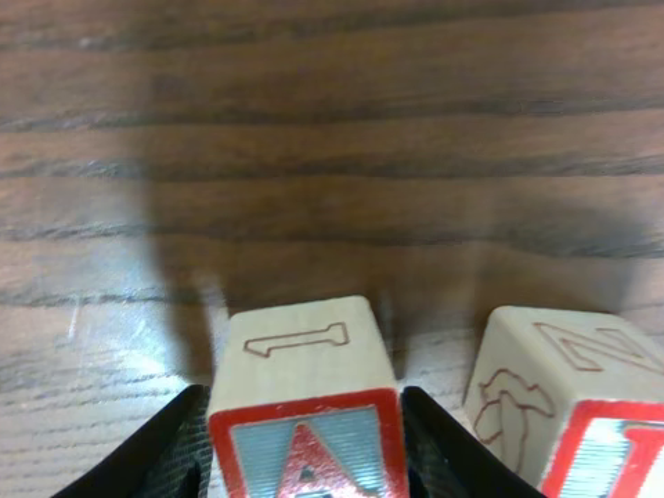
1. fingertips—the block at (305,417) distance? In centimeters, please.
2.8 cm
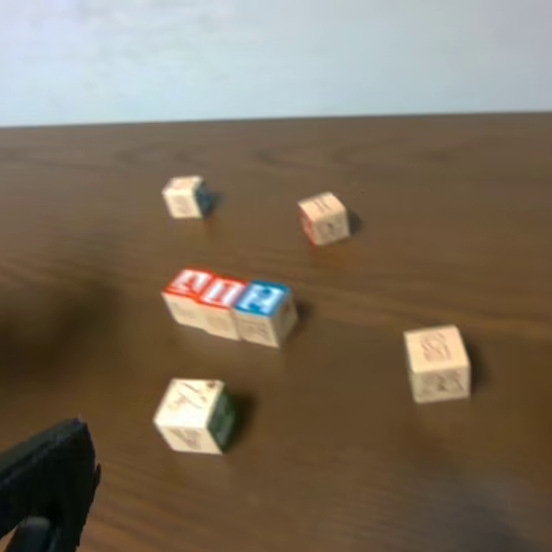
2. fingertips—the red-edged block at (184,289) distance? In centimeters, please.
27.6 cm
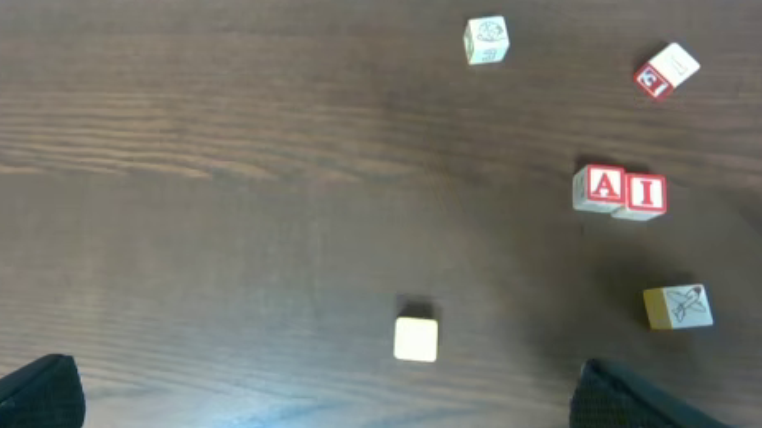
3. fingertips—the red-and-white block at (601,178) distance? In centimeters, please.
39.0 cm
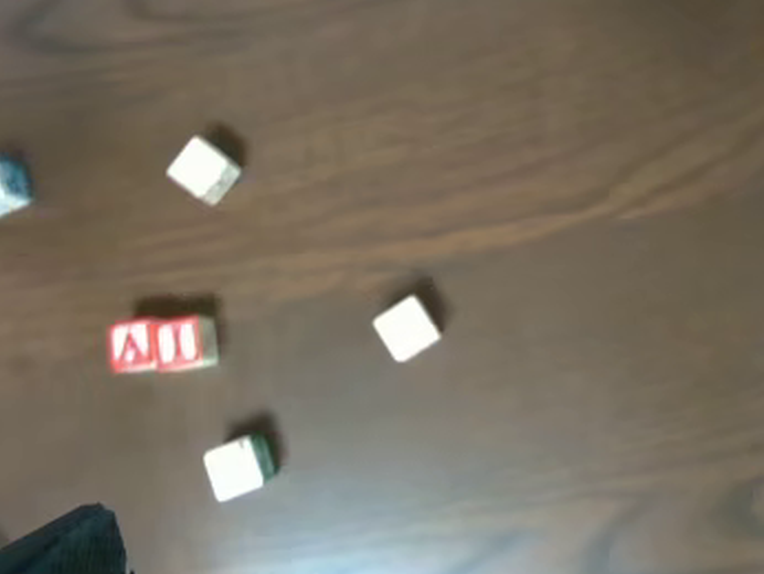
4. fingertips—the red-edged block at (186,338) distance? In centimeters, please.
40.5 cm
